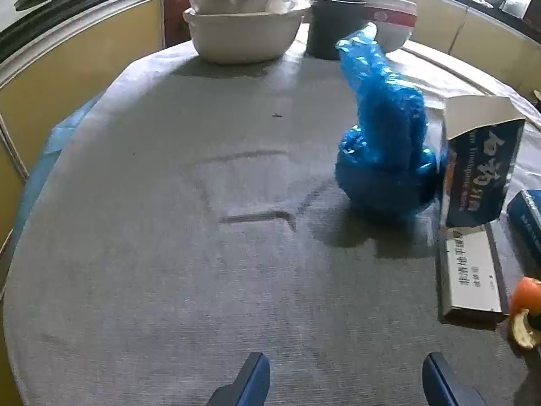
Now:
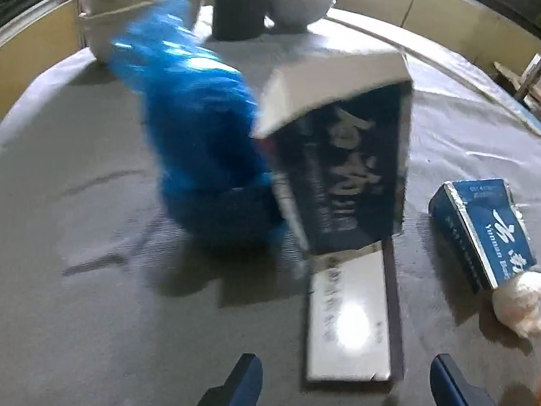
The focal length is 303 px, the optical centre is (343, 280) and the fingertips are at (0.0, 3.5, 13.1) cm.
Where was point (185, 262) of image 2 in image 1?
[345, 223]
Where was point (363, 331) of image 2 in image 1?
[483, 280]
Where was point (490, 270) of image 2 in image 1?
out of view
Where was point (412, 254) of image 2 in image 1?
[499, 239]
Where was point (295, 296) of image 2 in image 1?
[429, 257]
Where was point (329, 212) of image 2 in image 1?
[467, 196]
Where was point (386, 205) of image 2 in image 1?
[497, 196]
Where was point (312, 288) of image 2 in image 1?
[446, 249]
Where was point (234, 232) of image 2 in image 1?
[395, 204]
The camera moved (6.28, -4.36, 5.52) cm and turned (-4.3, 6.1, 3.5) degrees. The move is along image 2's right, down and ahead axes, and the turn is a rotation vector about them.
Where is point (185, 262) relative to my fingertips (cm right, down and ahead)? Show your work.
In image 1: (345, 223)
Lens distortion: too large to triangulate
Depth by eye ≈ 14.8 cm
Right of the camera ≈ -8.6 cm
Down from the camera ≈ -1.0 cm
Offset = (right, down, depth) - fingertips = (-8.6, -1.0, 14.8) - (0.0, 3.5, 13.1) = (-8.6, -4.5, 1.7) cm
Is that point where the fingertips would close? no
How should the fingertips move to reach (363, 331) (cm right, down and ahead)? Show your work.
In image 1: (483, 280)
Lens distortion: too large to triangulate
Depth by eye ≈ 14.1 cm
Right of the camera = (x - centre x) * depth / focal length = (363 - 343) * 14.1 / 303 = 0.9 cm
Down from the camera = (y - centre y) * depth / focal length = (331 - 280) * 14.1 / 303 = 2.4 cm
Offset = (right, down, depth) - fingertips = (0.9, 2.4, 14.1) - (0.0, 3.5, 13.1) = (0.9, -1.1, 1.0) cm
Is that point where the fingertips would close? maybe
